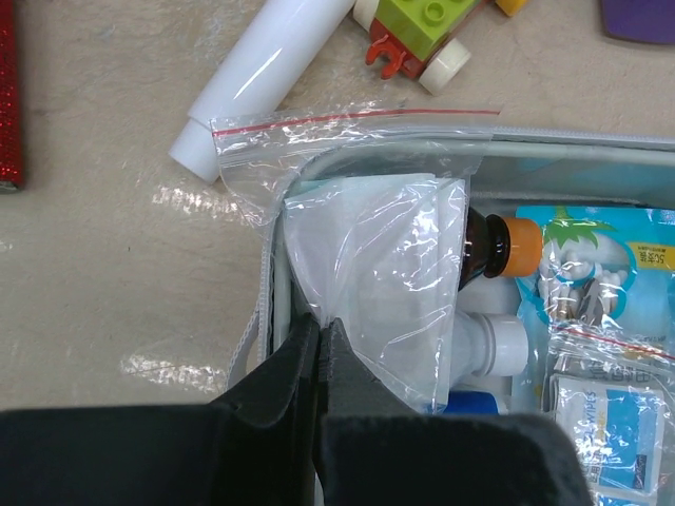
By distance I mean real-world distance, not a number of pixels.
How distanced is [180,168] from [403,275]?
0.431 ft

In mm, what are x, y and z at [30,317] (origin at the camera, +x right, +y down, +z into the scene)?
(-154, 30, 199)

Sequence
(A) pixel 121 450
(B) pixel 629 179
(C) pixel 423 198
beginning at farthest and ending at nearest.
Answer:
(B) pixel 629 179, (C) pixel 423 198, (A) pixel 121 450

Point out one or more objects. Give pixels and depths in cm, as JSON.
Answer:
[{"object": "toy car", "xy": [422, 37], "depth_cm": 18.0}, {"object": "white tube", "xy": [264, 78], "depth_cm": 18.6}]

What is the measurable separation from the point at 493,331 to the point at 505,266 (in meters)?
0.03

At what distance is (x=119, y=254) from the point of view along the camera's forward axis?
8.04 inches

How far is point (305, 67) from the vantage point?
20.1 centimetres

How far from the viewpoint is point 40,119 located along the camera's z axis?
0.666ft

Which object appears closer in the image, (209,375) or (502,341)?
(502,341)

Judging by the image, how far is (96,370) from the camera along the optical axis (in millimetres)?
201

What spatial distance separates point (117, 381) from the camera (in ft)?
0.66

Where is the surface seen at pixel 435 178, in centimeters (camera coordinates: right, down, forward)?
(3.2, -2.8, 14.6)

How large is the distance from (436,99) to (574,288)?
12.2 centimetres

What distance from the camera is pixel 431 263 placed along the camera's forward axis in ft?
0.49

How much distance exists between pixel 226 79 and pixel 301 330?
0.407 ft

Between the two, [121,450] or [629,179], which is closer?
[121,450]

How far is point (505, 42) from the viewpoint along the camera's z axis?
22.9 cm

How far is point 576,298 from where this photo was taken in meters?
0.20
